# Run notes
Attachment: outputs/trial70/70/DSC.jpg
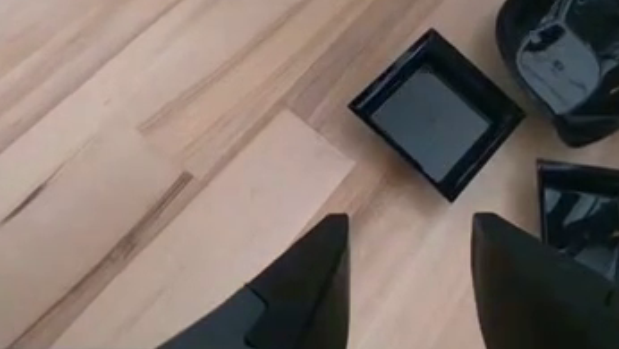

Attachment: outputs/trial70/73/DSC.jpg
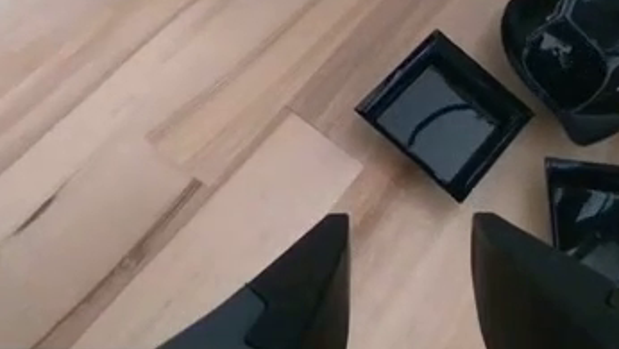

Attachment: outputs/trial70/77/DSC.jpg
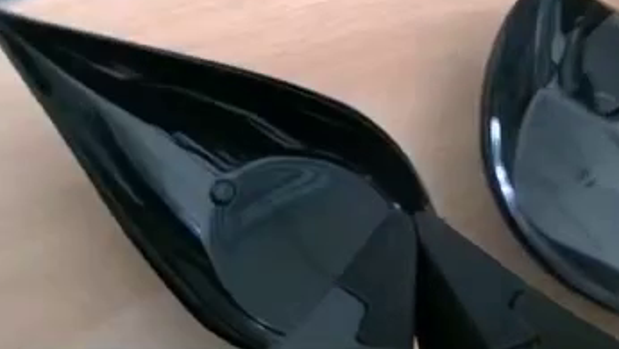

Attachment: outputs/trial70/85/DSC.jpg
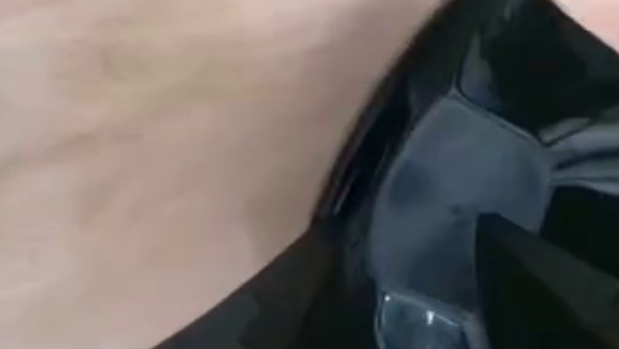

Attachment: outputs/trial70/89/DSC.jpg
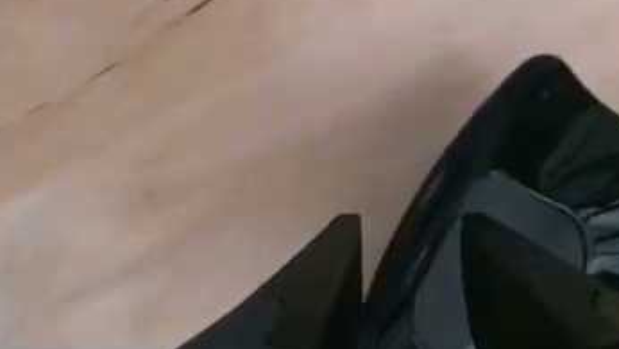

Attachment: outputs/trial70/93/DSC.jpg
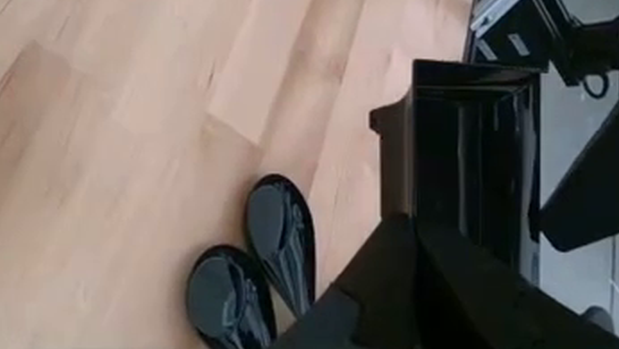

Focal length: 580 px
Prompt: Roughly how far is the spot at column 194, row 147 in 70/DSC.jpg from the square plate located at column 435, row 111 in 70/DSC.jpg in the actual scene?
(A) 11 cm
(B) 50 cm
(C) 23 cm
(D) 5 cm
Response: A

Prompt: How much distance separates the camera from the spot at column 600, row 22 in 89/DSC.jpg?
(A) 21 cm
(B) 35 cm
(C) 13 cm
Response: C

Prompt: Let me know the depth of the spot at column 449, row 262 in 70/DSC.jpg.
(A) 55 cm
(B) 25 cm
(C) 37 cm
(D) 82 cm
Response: B

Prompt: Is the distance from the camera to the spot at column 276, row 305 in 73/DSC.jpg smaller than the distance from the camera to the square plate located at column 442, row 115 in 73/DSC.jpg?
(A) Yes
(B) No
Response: A

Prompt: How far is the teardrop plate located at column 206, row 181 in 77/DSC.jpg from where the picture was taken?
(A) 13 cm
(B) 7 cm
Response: A

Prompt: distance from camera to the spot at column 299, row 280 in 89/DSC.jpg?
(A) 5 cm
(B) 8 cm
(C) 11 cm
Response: B

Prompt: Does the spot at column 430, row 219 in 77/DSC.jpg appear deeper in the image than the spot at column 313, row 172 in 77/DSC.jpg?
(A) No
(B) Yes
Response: A

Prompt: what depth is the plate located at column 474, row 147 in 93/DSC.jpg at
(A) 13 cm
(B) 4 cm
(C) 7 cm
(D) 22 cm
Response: A

